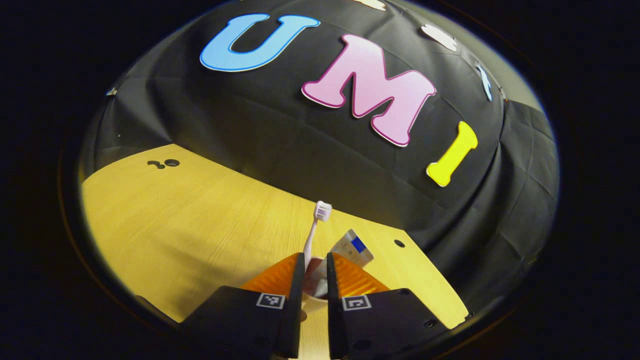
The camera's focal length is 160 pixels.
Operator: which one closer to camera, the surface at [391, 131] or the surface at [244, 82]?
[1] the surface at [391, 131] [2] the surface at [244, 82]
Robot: [2]
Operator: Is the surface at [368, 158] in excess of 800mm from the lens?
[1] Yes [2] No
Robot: [2]
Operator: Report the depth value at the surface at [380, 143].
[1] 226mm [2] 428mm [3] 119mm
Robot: [2]
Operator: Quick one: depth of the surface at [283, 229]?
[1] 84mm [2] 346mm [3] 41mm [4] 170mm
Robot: [2]
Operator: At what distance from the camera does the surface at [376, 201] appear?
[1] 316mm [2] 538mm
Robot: [2]
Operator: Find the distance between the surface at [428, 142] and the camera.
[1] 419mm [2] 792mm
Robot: [1]
